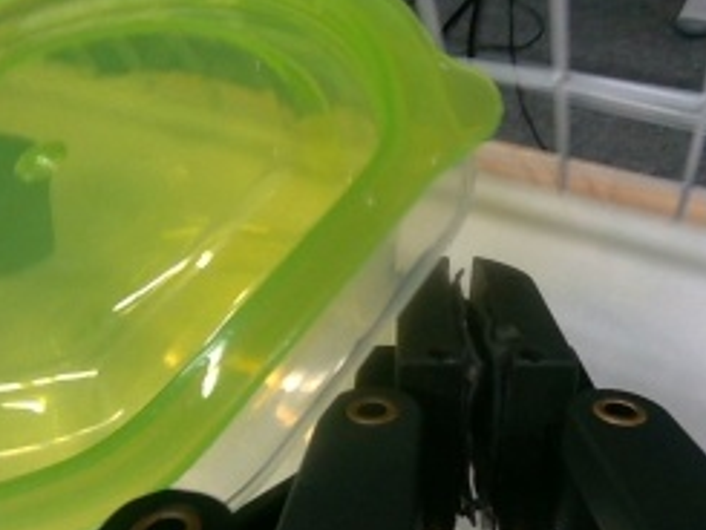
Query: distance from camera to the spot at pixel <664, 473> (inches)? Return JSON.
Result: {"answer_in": 2.3}
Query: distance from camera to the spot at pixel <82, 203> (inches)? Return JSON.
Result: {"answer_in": 7.1}
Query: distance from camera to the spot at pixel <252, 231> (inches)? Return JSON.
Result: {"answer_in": 6.4}
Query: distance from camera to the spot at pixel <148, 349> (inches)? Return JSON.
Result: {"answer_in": 6.1}
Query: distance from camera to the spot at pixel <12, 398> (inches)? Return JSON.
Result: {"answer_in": 6.3}
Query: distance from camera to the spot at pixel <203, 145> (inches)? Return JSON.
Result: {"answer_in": 6.9}
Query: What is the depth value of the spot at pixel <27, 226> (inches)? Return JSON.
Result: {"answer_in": 7.1}
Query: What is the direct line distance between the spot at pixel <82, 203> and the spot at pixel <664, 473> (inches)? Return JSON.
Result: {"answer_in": 6.5}
